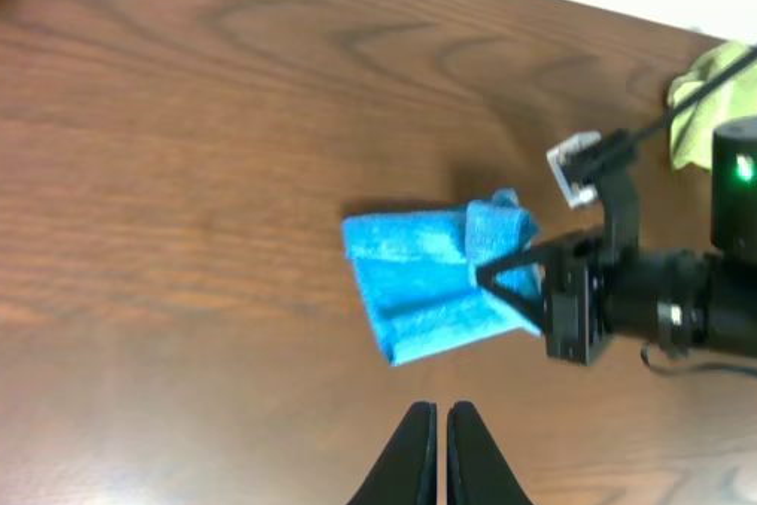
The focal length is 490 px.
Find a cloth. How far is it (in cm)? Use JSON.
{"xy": [416, 252], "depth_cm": 40.5}
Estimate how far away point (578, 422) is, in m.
0.475
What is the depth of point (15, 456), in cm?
31.5
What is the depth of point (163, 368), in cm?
35.3
